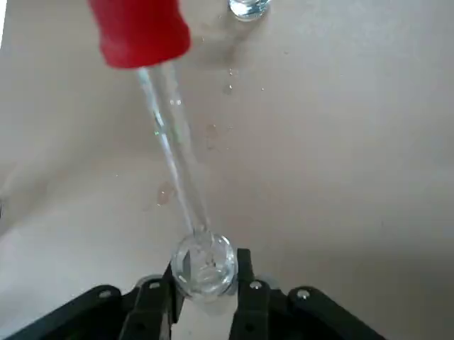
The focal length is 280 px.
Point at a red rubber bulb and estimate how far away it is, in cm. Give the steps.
Position in the image: (144, 32)
Edge pixels: (100, 34), (189, 34)
Apparent size = 189 - 100 = 89 px
True size ≈ 3.0 cm
Depth = focal length × true size / apparent size = 280 × 3.0 / 89 = 9.4 cm
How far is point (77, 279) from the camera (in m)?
0.356
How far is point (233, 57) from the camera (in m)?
0.363
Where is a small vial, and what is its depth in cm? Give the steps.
Position in the image: (250, 12)
Edge pixels: (231, 10), (266, 10)
Apparent size = 266 - 231 = 35 px
True size ≈ 4.7 cm
Depth = focal length × true size / apparent size = 280 × 4.7 / 35 = 37.6 cm
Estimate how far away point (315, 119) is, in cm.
33.3
